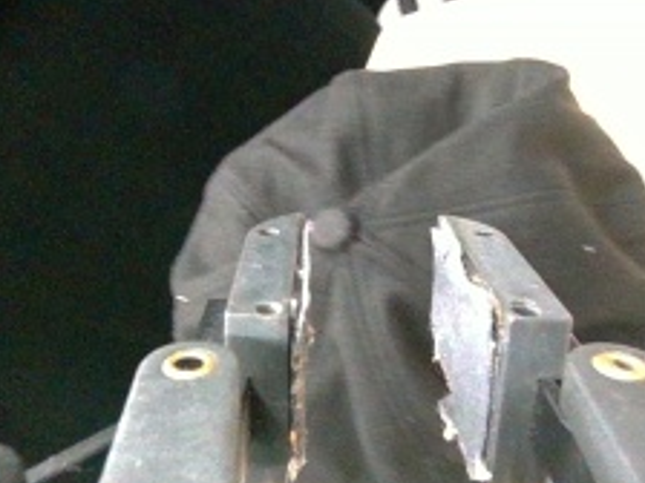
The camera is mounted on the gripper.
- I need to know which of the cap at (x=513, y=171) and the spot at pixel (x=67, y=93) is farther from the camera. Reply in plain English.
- That would be the spot at pixel (x=67, y=93).
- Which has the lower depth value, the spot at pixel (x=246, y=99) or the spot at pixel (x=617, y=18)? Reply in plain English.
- The spot at pixel (x=617, y=18), by the look of it.
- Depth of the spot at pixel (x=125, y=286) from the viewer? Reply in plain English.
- Its depth is about 1249 millimetres.
